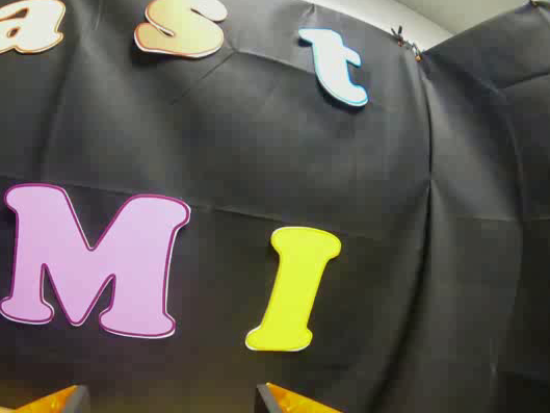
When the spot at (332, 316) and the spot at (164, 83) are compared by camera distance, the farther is the spot at (332, 316).
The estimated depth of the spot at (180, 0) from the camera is 75.7cm.
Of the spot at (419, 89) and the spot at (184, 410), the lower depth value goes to the spot at (184, 410).
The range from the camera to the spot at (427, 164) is 101.3cm.
